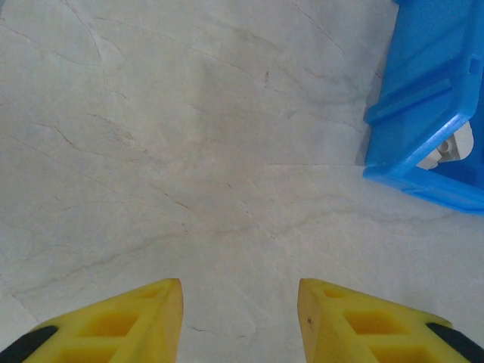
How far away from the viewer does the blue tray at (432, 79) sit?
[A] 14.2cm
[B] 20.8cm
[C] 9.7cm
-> B
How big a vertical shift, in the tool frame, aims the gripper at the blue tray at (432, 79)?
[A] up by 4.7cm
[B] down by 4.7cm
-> A
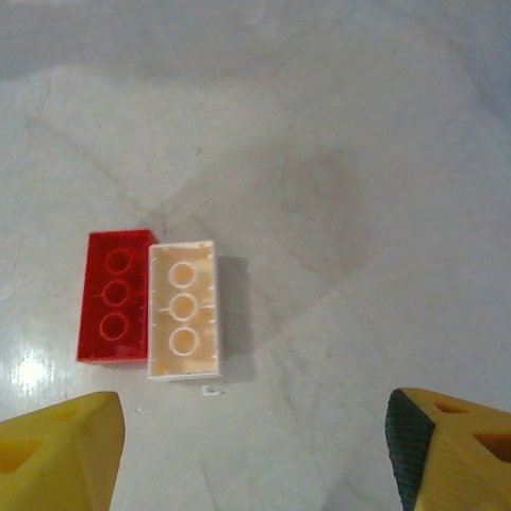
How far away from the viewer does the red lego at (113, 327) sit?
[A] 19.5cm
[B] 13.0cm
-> A
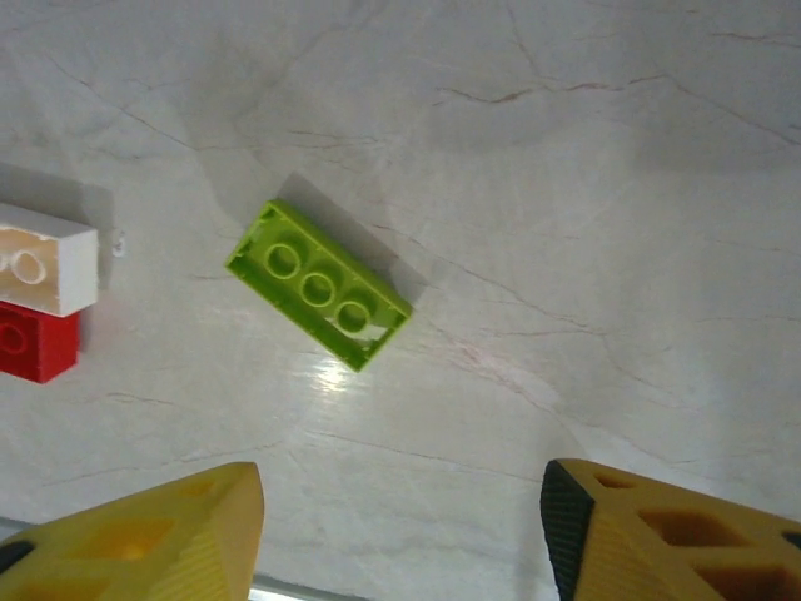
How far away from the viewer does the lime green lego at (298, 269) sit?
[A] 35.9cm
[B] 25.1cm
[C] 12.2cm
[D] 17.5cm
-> D
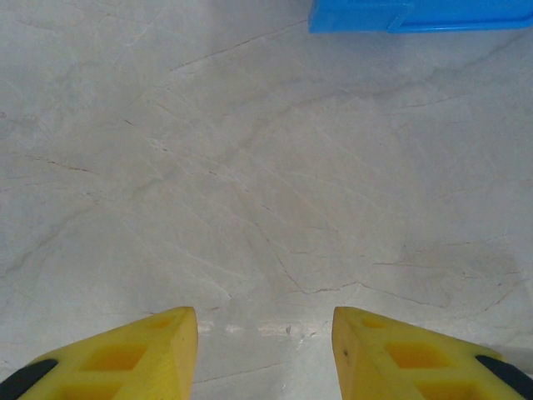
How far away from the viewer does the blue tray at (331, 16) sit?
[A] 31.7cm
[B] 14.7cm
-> B
